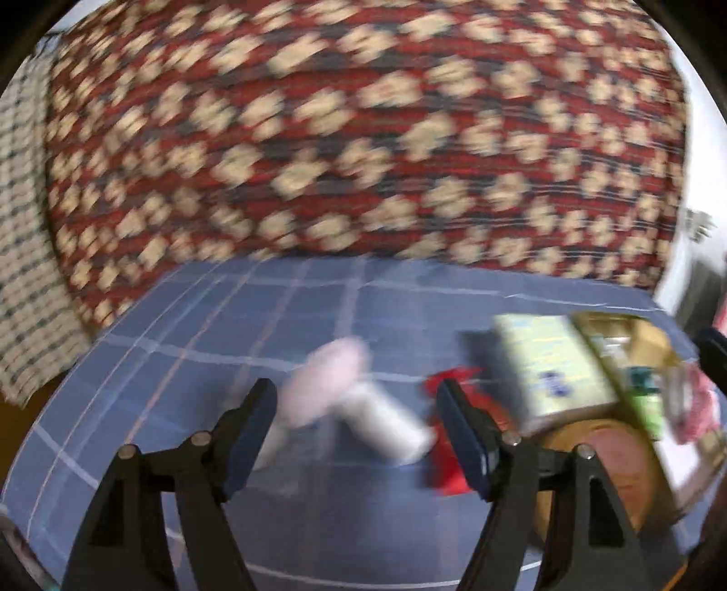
In this image, the depth of the spot at (258,344) is roughly 291 millimeters.
The spot at (555,239) and the spot at (456,107) sit about 322 millimeters from each other.
Taking depth into account, the spot at (258,344) and the spot at (133,257) are 500 millimeters apart.
